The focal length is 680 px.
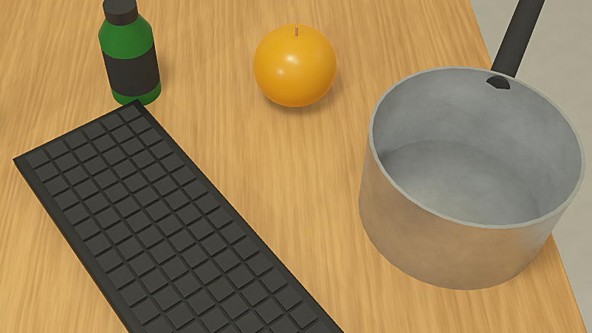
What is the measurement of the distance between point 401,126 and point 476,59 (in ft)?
0.561

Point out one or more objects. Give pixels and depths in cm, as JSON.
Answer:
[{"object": "bottle", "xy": [128, 52], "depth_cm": 62.0}, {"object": "pot", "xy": [469, 167], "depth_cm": 63.7}]

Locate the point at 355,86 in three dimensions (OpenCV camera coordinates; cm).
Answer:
(6.2, -8.3, 70.6)

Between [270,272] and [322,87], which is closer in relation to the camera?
[270,272]

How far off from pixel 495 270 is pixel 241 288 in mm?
202

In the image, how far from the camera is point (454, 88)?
0.606 m

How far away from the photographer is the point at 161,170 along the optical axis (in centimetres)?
60.4

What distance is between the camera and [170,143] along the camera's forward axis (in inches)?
24.74

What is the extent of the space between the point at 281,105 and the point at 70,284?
0.881 ft

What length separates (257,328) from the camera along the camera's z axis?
0.512 metres

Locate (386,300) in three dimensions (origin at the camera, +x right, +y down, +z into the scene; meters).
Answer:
(0.074, 0.109, 0.550)

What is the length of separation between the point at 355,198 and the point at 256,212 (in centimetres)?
9.1

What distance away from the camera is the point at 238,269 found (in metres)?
0.544

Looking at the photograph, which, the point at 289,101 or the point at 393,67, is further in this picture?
the point at 393,67

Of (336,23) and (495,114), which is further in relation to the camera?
(336,23)

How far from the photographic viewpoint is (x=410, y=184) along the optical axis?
0.622 metres

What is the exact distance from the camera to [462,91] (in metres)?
0.609

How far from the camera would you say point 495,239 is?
0.496 m
